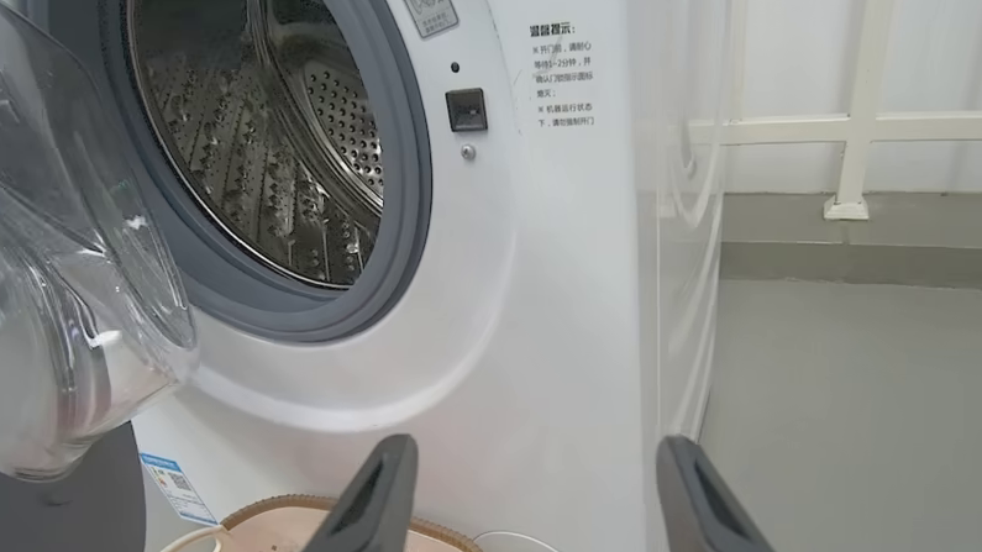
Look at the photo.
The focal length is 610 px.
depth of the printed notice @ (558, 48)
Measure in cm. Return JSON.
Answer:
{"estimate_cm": 29.8}
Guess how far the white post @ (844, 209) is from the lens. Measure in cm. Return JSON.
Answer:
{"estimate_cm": 107.9}
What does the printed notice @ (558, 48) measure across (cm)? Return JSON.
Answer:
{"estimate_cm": 3.3}
